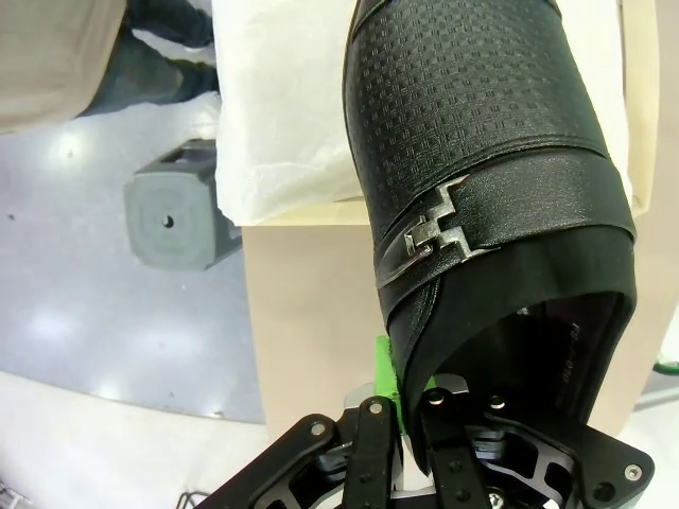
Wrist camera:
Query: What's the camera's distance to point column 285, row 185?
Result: Depth: 27.8 centimeters.
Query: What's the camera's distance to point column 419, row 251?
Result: Depth: 10.7 centimeters.
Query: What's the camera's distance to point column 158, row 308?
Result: Depth: 149.6 centimeters.
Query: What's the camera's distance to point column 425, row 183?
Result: Depth: 10.9 centimeters.
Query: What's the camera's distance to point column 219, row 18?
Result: Depth: 22.4 centimeters.
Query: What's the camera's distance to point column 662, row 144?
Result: Depth: 33.6 centimeters.
